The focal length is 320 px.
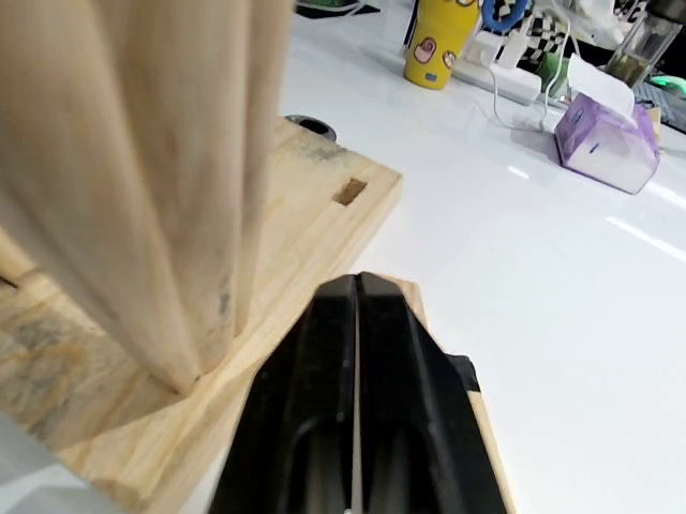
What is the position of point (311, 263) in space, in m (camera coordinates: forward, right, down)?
(0.176, -0.020, -0.004)

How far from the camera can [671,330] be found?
0.790ft

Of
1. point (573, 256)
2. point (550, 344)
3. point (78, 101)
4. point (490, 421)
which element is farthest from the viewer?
point (573, 256)

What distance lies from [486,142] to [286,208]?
1.019ft

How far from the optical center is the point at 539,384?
18.3 cm

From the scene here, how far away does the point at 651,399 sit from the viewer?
7.63 inches

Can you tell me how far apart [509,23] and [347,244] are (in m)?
0.444

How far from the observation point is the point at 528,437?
0.161m

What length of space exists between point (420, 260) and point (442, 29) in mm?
376

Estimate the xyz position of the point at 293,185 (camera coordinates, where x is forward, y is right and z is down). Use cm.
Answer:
(21.5, -3.7, -5.7)

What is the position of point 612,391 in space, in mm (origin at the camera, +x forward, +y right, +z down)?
(192, 155, 70)

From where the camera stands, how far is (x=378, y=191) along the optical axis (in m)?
0.234

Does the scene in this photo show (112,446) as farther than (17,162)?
Yes

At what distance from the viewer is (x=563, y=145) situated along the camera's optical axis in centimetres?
42.5

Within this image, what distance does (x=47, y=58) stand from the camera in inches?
1.59

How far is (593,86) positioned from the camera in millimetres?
382

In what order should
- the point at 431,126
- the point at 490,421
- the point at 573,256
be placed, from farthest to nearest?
the point at 431,126
the point at 573,256
the point at 490,421

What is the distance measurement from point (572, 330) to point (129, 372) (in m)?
0.250

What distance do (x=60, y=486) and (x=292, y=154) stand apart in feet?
0.698

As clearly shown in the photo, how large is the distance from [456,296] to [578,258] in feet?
0.456

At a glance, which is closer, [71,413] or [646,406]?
[71,413]

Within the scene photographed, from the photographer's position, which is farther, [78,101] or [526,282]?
[526,282]

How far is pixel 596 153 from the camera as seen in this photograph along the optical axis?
1.257ft
